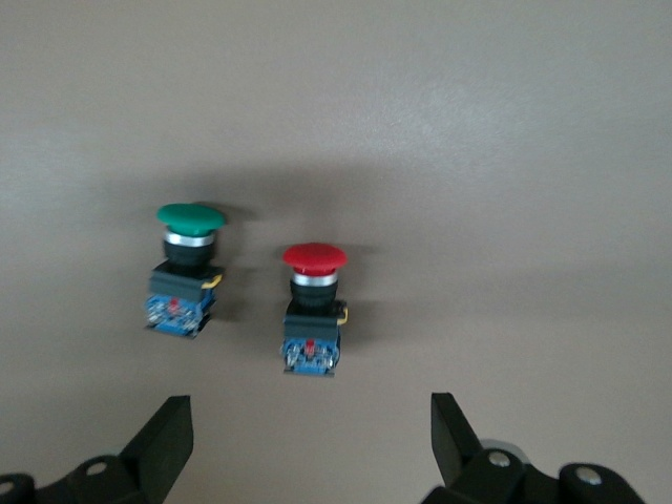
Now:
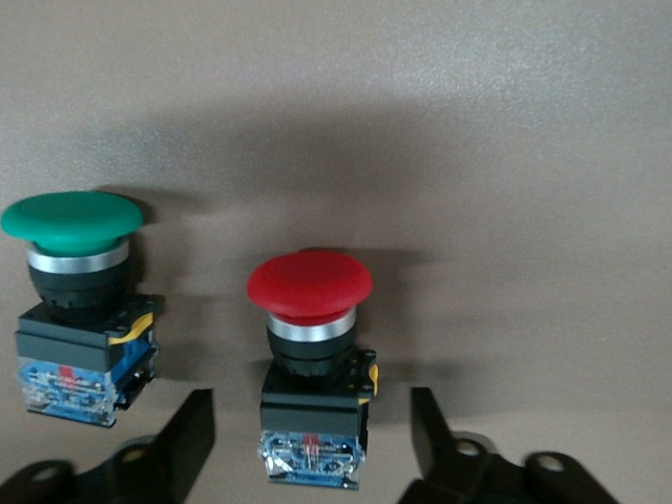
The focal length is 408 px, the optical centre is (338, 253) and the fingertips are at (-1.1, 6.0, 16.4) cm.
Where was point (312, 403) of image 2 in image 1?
[312, 322]
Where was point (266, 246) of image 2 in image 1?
[288, 240]
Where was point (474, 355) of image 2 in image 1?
[401, 306]
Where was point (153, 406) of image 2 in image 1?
[209, 337]
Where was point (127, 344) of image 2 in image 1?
[208, 290]
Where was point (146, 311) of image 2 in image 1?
[218, 273]
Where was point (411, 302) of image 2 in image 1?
[367, 275]
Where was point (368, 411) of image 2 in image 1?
[341, 333]
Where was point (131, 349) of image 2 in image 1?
[207, 295]
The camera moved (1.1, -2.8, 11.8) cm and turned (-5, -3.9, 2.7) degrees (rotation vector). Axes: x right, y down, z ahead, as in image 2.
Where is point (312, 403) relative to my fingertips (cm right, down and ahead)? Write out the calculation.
Match in image 1: (312, 322)
Lens distortion: small
With the camera's turn undone = (312, 322) rotated by (5, 3.9, -2.7) degrees = (342, 286)
Shift in y = 286 - 403 = -117 px
Pixels from centre = 286 - 253 = 33 px
Depth = (focal length * move down - pixels from centre * move ahead) / shift = (408 * (-2.8) - 33 * 11.8) / (-117) = (-1142.4 - 389.4) / (-117) = -1531.8 / (-117) = 13.1 cm
Right of the camera = (x - centre x) * depth / focal length = (312 - 338) * 13.1 / 408 = -0.8 cm
Down from the camera = (y - centre y) * depth / focal length = (403 - 253) * 13.1 / 408 = 4.8 cm
From the fingertips = (right, down, depth) - fingertips = (-0.8, 4.8, 13.1) - (-1.1, 6.0, 16.4) = (0.3, -1.2, -3.3) cm
If I closed now, would that point be between the fingertips? maybe
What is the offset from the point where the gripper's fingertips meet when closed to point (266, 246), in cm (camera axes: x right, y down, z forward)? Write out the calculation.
Match in image 1: (288, 240)
Lens distortion: small
With the camera's turn undone = (288, 240) rotated by (5, 3.9, -2.7) degrees = (314, 206)
Shift in x = 314 - 266 = 48 px
Pixels from centre = 314 - 338 = -24 px
Depth = (focal length * move right - pixels from centre * move ahead) / shift = (408 * 1.1 - (-24) * 11.8) / 48 = (448.8 - (-283.2)) / 48 = 732 / 48 = 15.2 cm
Right of the camera = (x - centre x) * depth / focal length = (266 - 338) * 15.2 / 408 = -2.7 cm
Down from the camera = (y - centre y) * depth / focal length = (246 - 253) * 15.2 / 408 = -0.3 cm
From the fingertips = (right, down, depth) - fingertips = (-2.7, -0.3, 15.2) - (-1.1, 6.0, 16.4) = (-1.6, -6.3, -1.2) cm
If I closed now, would that point be between the fingertips? no
